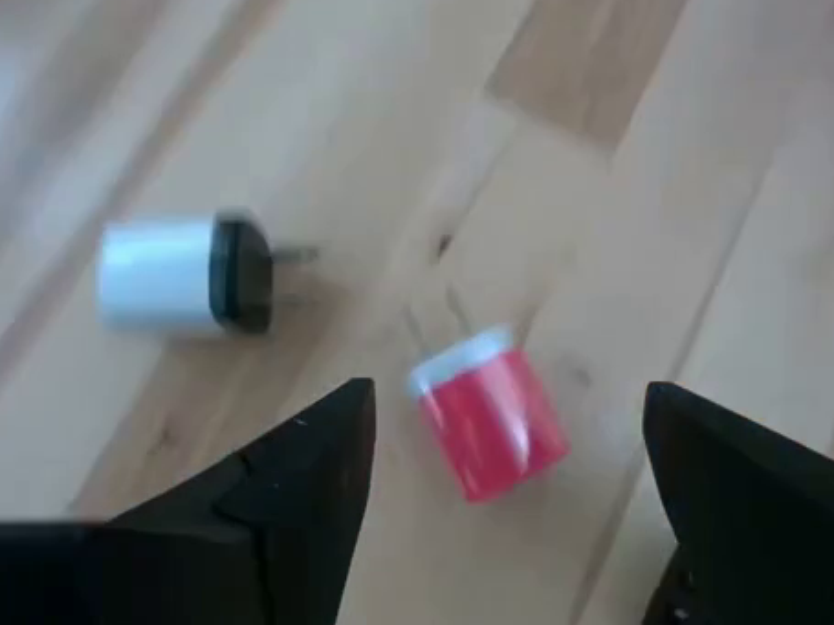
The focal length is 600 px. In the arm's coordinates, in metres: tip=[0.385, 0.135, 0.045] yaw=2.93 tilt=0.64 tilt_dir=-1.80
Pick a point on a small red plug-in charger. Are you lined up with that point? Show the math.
Small red plug-in charger: at (488, 420)
Where the gripper would land, going straight down: (498, 418)
Offset right in the image ~ -0.002 m
Offset up in the image ~ 0.000 m
Image right, in the arm's axes = (cos(yaw), sin(yaw)) = (cos(2.93), sin(2.93)) = (-0.978, 0.210)
Image up, in the arm's axes = (-sin(yaw), cos(yaw)) = (-0.210, -0.978)
Move = offset right * image right + offset up * image up = -0.002 * (-0.978, 0.210) + 0.000 * (-0.210, -0.978) = (0.002, 0.000) m
Target = tip + move = (0.385, 0.135) + (0.002, 0.000) = (0.387, 0.135) m
Length of the move = sqrt(0.002**2 + 0.000**2) = 0.002 m
Lined up (within 0.02 m)? 0.002 < 0.02, so yes
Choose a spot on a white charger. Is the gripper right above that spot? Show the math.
White charger: at (184, 274)
Where the gripper would land, going straight down: (498, 418)
Offset right in the image ~ -0.076 m
Offset up in the image ~ 0.034 m
Image right, in the arm's axes = (cos(yaw), sin(yaw)) = (cos(2.93), sin(2.93)) = (-0.978, 0.210)
Image up, in the arm's axes = (-sin(yaw), cos(yaw)) = (-0.210, -0.978)
Move = offset right * image right + offset up * image up = -0.076 * (-0.978, 0.210) + 0.034 * (-0.210, -0.978) = (0.067, -0.049) m
Target = tip + move = (0.385, 0.135) + (0.067, -0.049) = (0.452, 0.086) m
Length of the move = sqrt(0.067**2 + (-0.049)**2) = 0.083 m
Lined up (within 0.02 m)? 0.083 >= 0.02, so no
